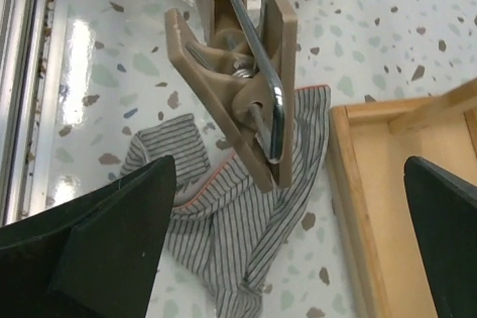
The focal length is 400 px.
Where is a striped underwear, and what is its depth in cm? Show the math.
Pixel: (228, 231)
Edges: (129, 148), (302, 213)
Size in pixels = √((302 - 129)² + (213 - 148)²) = 185 px
Physical size ≈ 19.3 cm
Depth = focal length × physical size / size in pixels = 400 × 19.3 / 185 = 41.7 cm
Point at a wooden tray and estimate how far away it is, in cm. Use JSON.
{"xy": [468, 143], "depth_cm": 54.4}
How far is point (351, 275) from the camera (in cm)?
44.8
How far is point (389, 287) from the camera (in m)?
0.457
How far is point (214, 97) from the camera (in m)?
0.088
